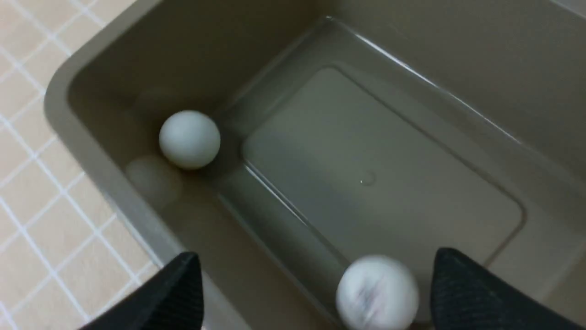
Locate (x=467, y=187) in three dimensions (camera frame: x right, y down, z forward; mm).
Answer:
(103, 9, 259)

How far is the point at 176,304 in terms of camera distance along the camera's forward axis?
3.93 inches

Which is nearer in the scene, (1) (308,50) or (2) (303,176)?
(2) (303,176)

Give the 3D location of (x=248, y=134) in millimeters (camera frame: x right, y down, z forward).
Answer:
(-39, -28, 302)

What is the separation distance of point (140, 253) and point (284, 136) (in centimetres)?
12.7

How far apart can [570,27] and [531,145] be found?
87 millimetres

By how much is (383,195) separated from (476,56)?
101 millimetres

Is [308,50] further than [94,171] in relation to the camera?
Yes

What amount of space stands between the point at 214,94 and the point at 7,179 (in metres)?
0.181

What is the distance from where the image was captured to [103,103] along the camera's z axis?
25.1cm

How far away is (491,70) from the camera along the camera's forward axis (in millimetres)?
252

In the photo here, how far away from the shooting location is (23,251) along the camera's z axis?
0.299 meters

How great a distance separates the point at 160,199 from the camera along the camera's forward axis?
208mm

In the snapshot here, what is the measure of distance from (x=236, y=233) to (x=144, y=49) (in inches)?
4.96

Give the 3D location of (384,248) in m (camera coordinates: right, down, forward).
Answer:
(0.050, 0.046, 0.253)

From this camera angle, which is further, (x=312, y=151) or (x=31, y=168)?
(x=31, y=168)

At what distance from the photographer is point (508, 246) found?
0.793ft

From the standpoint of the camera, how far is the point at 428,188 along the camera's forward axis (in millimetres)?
263

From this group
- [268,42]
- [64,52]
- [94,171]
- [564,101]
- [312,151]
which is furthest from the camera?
[64,52]

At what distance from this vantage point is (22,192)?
32.0cm

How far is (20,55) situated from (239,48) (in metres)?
0.234

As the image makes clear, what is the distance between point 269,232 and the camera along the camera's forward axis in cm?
27.0

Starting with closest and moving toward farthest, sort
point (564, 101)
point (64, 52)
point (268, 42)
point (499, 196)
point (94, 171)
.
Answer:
point (94, 171) → point (564, 101) → point (499, 196) → point (268, 42) → point (64, 52)
